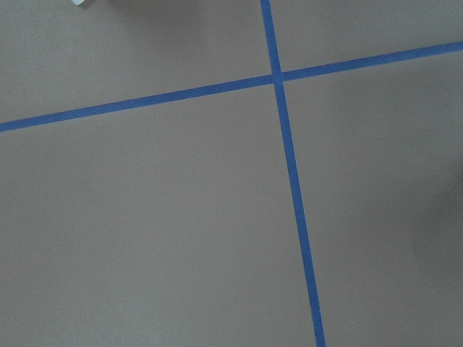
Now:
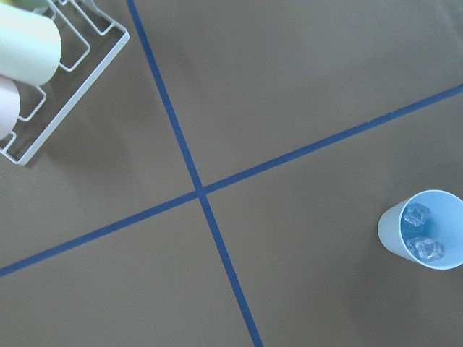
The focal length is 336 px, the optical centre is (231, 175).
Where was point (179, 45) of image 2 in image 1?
out of view
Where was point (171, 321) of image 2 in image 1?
[217, 211]
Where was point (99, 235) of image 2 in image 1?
[154, 103]
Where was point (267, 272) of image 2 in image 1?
[333, 183]
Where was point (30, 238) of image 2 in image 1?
[76, 90]
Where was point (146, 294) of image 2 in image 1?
[195, 177]
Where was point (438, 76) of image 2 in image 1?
out of view
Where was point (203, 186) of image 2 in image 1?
[282, 71]
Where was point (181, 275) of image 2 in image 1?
[237, 165]
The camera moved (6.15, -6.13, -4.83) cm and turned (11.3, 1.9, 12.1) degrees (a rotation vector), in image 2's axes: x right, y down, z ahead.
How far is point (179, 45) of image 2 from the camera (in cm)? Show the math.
Match in image 1: out of view, so can't triangulate
Depth: about 46.2 cm
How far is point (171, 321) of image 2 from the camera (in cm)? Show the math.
Match in image 1: (217, 211)
Lens distortion: small
Without the rotation = (217, 211) rotated by (-11.3, -1.9, -12.1) degrees = (220, 283)
Shift in x = 220 - 171 = 49 px
Pixels from centre = 220 - 231 = -11 px
Depth = (focal length * move right - pixels from centre * move ahead) / shift = (336 * 6.15 - (-11) * (-4.83)) / 49 = (2066.4 - 53.13) / 49 = 2013.27 / 49 = 41.1 cm
